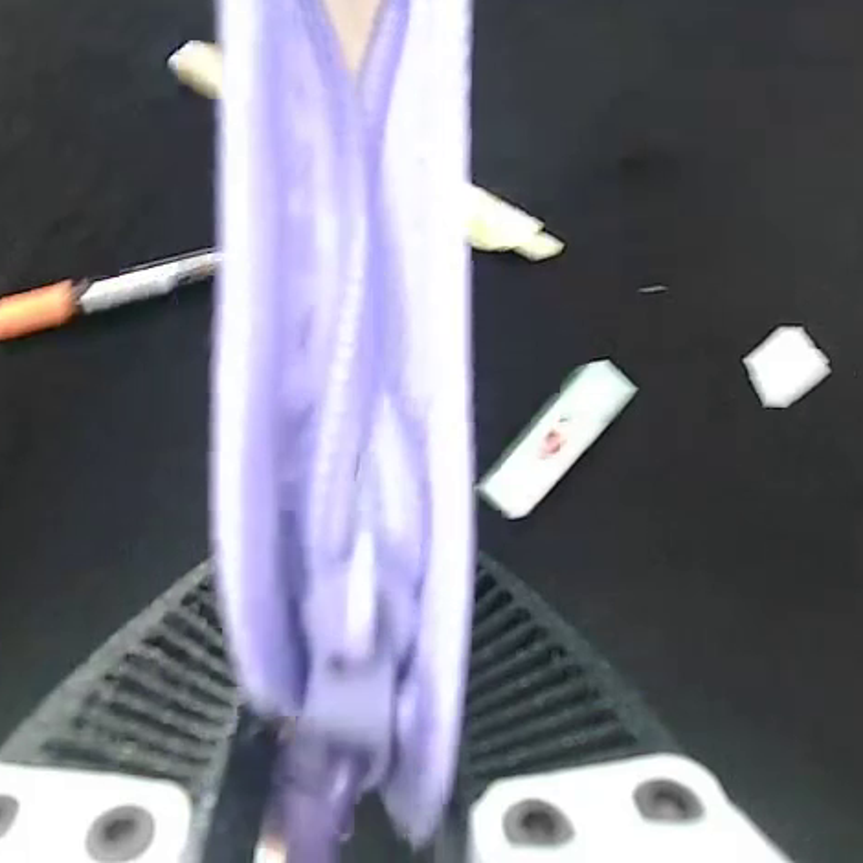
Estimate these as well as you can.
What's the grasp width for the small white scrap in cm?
3 centimeters
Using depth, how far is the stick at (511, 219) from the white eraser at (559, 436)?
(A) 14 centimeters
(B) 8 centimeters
B
